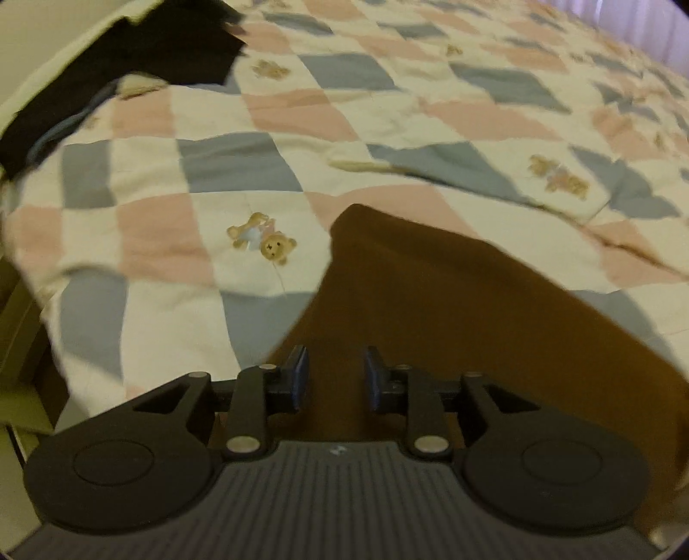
**Is it the point at x=252, y=437 or the point at x=347, y=171 that's farther from the camera?**
The point at x=347, y=171

**Camera-to-point at x=215, y=199 range?**
32.1 cm

**Which of the point at x=159, y=60 or the point at x=335, y=479 is the shorter distance from the camera?**
The point at x=335, y=479

**Looking at this photo, what's the depth of the point at x=186, y=126?**
38.0 cm

**For this image, determine the depth of the point at x=396, y=166.**
33.4 cm

